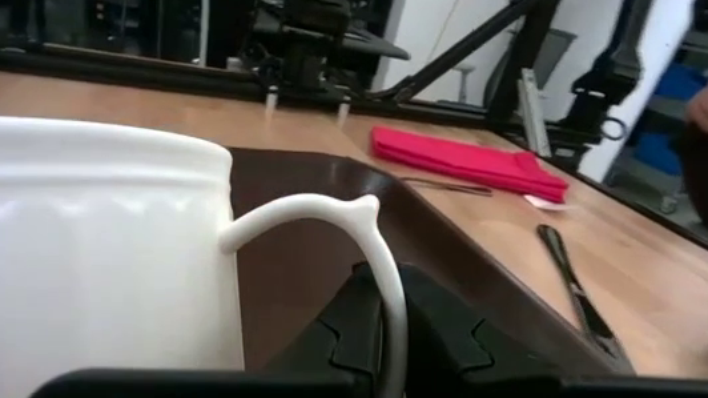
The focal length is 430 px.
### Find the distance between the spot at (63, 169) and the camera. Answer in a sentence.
The spot at (63, 169) lies at roughly 6.8 centimeters from the camera.

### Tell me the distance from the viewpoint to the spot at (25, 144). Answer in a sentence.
Looking through the camera, the spot at (25, 144) is about 6.5 centimeters away.

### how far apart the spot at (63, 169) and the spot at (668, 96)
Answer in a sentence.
The spot at (63, 169) and the spot at (668, 96) are 381.1 centimeters apart.

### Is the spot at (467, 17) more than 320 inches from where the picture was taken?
Nope.

